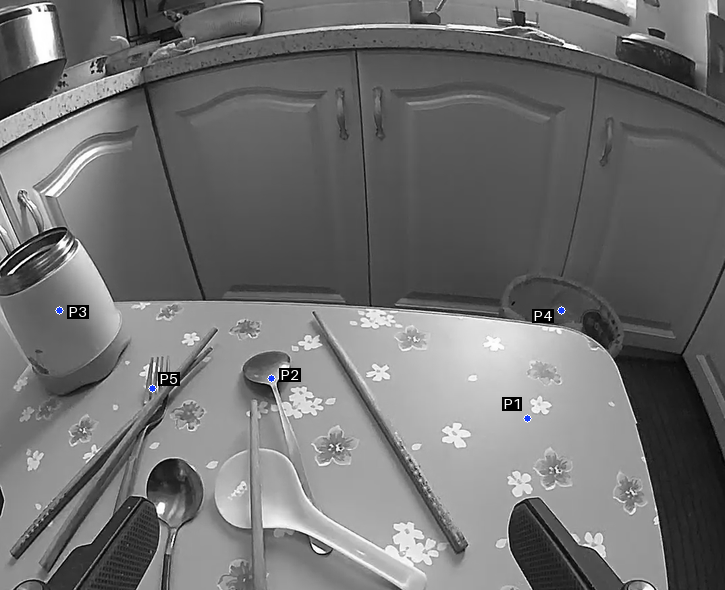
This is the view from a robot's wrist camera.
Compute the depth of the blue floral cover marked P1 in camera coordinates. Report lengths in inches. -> approximately 11.0 in
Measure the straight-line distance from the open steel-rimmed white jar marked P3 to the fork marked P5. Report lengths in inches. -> approximately 4.2 in
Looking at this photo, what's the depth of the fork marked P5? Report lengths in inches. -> approximately 12.1 in
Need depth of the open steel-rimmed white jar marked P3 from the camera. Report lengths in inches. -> approximately 10.8 in
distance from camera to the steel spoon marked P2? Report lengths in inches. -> approximately 11.9 in
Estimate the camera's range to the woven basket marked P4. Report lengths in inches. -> approximately 34.8 in
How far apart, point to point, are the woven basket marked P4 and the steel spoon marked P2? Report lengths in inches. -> approximately 30.9 in
